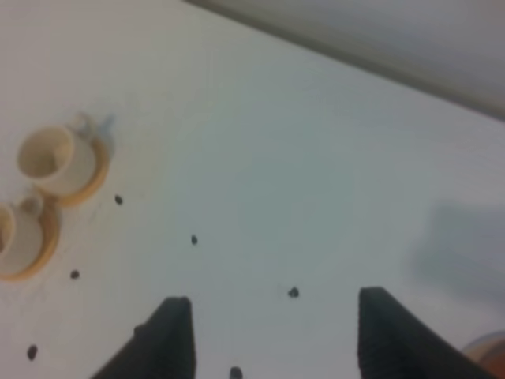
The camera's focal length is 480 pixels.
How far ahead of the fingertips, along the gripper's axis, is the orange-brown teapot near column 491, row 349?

Still 0.16 m.

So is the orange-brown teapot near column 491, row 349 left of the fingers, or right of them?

For the orange-brown teapot near column 491, row 349, it's right.

